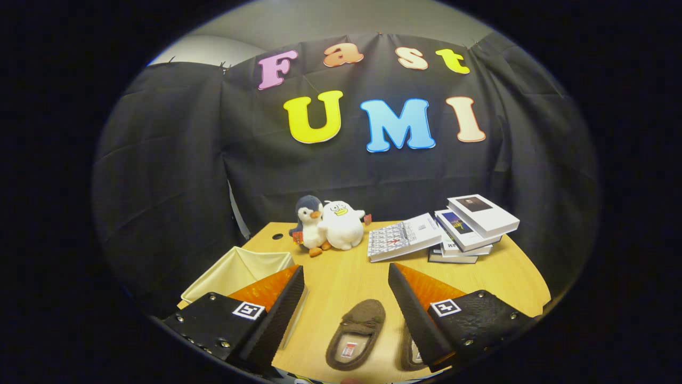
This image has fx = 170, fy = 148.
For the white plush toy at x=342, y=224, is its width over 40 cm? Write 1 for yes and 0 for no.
0
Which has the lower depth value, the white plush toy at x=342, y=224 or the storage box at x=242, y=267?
The storage box is in front.
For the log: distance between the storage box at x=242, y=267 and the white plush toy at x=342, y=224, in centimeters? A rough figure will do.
Looks like 36 cm.
